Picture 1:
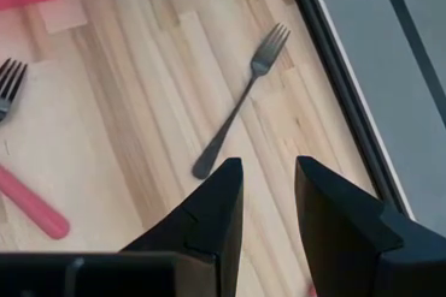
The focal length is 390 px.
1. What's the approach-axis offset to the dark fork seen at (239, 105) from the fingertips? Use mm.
328 millimeters
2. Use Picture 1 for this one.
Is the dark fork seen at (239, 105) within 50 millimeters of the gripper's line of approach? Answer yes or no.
no
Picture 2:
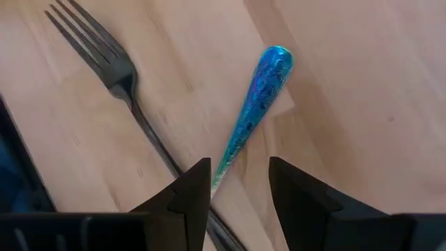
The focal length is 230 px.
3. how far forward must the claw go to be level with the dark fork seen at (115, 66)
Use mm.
46 millimeters
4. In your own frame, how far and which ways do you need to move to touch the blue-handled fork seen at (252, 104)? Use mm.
right: 6 millimeters, up: 25 millimeters and forward: 19 millimeters
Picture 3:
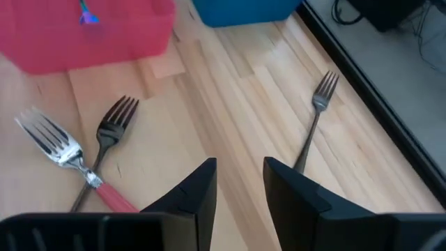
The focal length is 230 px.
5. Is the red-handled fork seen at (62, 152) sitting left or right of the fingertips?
left
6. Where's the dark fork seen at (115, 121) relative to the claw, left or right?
left
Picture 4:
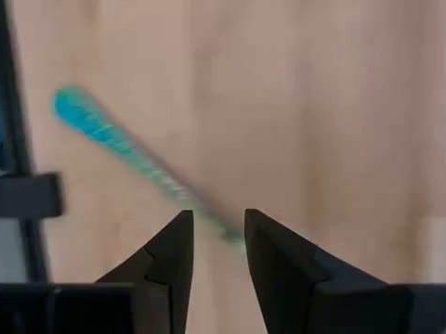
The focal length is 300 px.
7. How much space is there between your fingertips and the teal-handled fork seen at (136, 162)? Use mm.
60 millimeters
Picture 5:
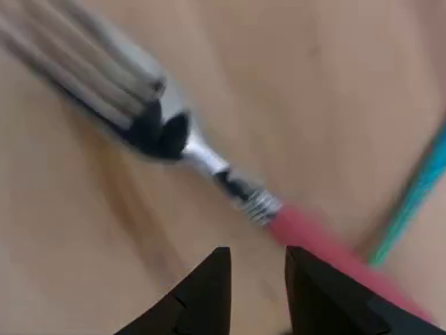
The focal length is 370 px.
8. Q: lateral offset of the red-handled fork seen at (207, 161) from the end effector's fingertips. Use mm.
left: 17 millimeters
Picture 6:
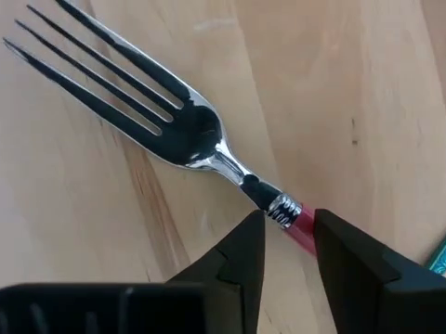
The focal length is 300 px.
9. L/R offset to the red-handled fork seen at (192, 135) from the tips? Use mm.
left: 36 millimeters
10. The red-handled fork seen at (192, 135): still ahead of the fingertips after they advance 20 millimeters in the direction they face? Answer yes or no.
no
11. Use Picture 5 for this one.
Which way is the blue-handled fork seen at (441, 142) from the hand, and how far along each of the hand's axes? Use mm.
right: 80 millimeters, up: 22 millimeters and forward: 57 millimeters
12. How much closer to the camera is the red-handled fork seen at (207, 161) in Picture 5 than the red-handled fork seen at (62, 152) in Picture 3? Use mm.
92 millimeters
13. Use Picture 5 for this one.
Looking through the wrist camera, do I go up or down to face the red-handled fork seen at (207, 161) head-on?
up
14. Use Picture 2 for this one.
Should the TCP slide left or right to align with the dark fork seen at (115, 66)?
left
